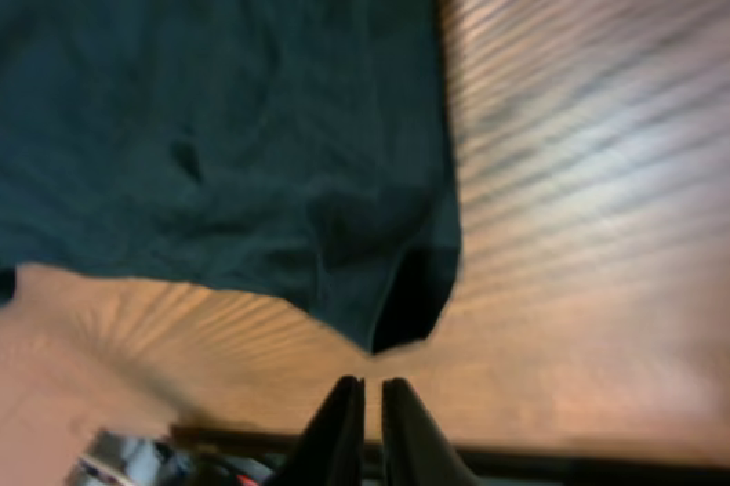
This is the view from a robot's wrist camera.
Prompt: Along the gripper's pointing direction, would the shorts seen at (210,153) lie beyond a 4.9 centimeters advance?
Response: yes

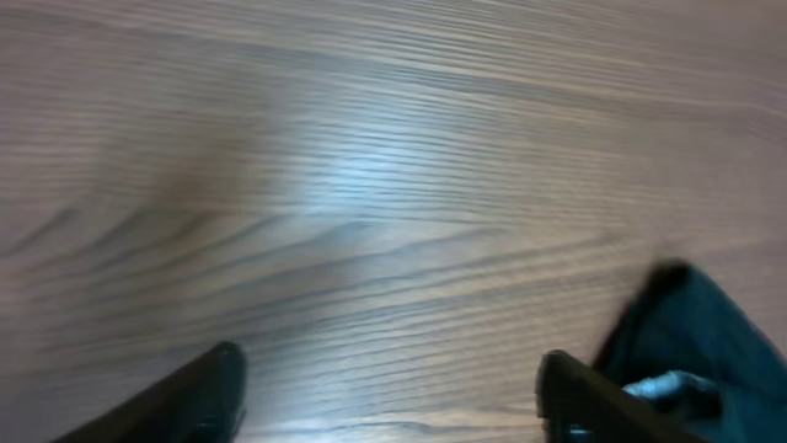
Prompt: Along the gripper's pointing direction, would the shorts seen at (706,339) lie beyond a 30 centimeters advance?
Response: no

